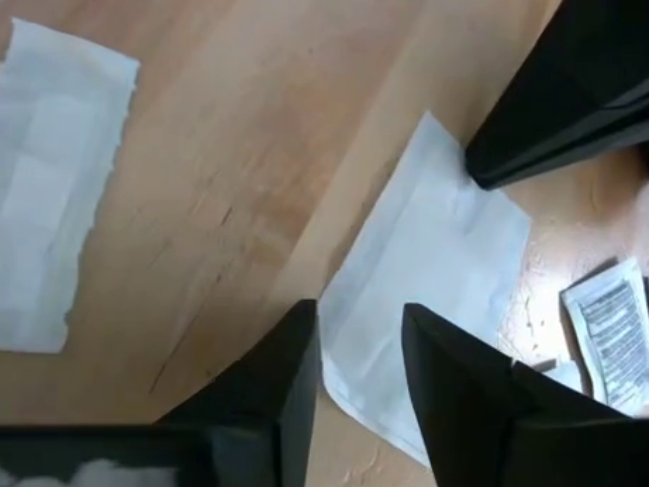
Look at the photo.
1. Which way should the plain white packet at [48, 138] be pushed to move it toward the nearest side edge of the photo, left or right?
left
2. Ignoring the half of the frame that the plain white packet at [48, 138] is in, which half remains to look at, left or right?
right
